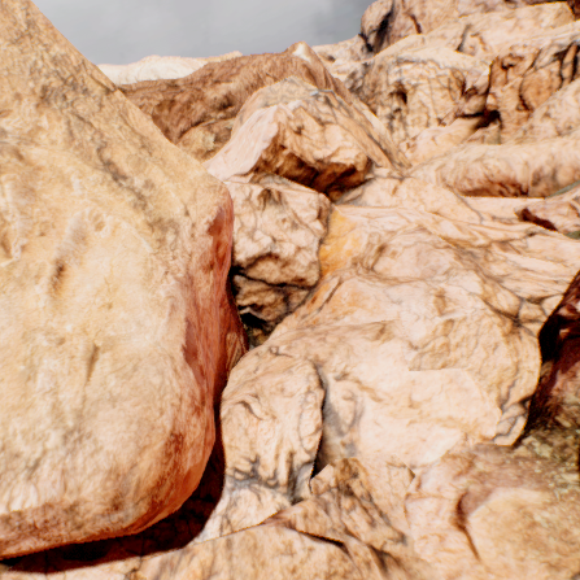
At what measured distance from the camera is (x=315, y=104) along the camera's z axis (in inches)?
702

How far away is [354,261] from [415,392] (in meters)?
4.74

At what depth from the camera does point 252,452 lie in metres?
8.91

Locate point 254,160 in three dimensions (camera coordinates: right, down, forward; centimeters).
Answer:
(-137, -471, 1544)

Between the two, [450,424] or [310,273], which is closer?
[450,424]

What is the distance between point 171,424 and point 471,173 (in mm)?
15964

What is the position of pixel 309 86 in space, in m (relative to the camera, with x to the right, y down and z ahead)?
(0.80, -9.88, 21.13)

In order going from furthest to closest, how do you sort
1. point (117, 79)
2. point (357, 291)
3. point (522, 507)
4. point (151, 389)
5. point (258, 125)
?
1. point (117, 79)
2. point (258, 125)
3. point (357, 291)
4. point (522, 507)
5. point (151, 389)

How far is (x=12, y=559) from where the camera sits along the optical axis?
7.55 metres

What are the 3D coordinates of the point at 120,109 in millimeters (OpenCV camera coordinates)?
(-4070, -4263, 9700)

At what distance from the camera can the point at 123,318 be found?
565 centimetres

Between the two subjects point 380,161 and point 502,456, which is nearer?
point 502,456

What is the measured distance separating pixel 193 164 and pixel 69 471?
269 inches

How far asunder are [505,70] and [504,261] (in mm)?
31116

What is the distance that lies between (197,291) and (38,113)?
211 inches

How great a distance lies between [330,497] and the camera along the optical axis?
8.95 meters

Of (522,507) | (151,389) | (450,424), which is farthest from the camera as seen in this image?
(450,424)

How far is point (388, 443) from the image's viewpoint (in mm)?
9566

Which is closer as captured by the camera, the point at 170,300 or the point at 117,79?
the point at 170,300

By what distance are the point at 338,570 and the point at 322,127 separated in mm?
15162

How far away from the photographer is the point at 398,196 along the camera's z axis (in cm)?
1660

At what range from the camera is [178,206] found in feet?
25.9

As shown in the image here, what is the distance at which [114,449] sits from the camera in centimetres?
425
